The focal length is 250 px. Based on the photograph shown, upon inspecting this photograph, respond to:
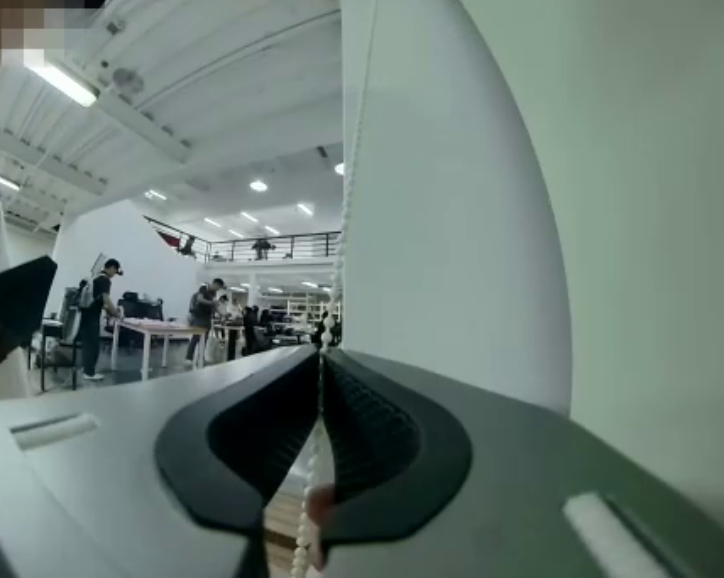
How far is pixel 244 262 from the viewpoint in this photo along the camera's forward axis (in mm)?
4553

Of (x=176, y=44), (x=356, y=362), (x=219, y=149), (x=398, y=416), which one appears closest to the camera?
(x=398, y=416)

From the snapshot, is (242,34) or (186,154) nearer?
(242,34)

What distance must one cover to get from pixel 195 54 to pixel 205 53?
0.07m

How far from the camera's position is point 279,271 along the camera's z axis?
4.50 meters

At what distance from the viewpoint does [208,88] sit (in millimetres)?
1183

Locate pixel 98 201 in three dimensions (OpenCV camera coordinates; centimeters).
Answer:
(-349.2, -96.3, 220.6)

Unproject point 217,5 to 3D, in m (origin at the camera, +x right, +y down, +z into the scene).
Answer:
(-0.694, -1.380, 0.639)

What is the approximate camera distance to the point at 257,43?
3.012 feet

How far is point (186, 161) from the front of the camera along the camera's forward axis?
1764 millimetres

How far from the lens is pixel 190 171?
1.83m

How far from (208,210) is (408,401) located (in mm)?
4537

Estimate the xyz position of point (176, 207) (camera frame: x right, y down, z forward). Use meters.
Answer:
(-3.228, -1.308, 3.579)

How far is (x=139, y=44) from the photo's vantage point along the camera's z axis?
2.289 ft

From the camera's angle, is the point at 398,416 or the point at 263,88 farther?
the point at 263,88

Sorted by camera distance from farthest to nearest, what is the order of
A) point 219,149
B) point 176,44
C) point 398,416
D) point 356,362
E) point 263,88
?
point 219,149 > point 263,88 > point 176,44 > point 356,362 > point 398,416

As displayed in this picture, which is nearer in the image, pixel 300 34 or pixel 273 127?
pixel 300 34

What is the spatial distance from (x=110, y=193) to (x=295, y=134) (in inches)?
104.25

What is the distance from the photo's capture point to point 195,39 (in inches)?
31.39

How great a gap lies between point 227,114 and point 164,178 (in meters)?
1.06

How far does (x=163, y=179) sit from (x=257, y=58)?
66.47 inches

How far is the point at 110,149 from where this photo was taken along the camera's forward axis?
156.6 centimetres

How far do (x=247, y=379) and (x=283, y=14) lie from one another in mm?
1594
